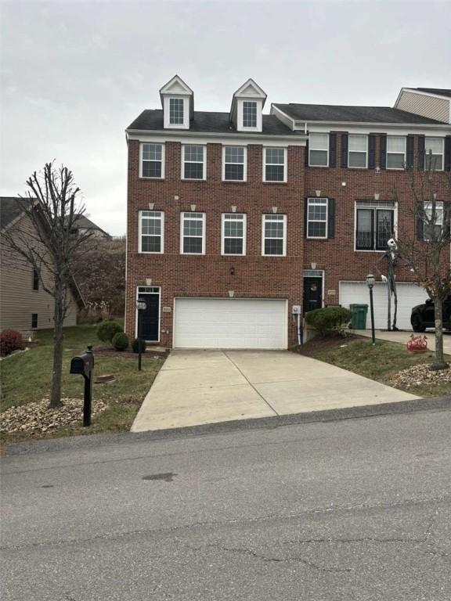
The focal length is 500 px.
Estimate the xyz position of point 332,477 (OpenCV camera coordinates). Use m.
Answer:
(1.05, 1.74, 4.88)

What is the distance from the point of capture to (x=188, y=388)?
35.2 feet

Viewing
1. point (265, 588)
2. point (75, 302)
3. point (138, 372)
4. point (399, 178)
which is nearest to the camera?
point (265, 588)

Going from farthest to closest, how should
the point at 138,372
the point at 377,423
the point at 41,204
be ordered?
the point at 138,372 → the point at 41,204 → the point at 377,423

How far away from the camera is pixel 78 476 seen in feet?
17.9

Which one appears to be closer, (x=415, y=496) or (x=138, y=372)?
(x=415, y=496)

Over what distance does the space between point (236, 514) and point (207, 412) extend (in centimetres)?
427

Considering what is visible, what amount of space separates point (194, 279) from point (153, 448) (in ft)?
46.2

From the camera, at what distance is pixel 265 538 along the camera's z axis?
365 centimetres

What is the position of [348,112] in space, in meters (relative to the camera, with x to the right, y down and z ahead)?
(5.86, -9.01, 23.73)

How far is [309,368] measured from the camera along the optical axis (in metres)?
13.0

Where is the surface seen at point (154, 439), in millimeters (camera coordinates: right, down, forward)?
(-1007, 1975, 7047)

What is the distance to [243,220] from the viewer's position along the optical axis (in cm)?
2066

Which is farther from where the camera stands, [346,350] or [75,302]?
[75,302]

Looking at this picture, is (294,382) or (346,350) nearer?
(294,382)

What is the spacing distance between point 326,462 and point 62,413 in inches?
199

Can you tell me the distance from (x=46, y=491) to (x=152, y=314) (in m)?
15.3

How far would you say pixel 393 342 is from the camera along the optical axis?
48.8 feet

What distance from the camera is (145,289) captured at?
2036 cm

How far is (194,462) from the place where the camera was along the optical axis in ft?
19.0

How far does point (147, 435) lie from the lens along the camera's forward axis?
725 centimetres

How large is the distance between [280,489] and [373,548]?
1.33m

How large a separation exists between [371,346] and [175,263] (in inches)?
360
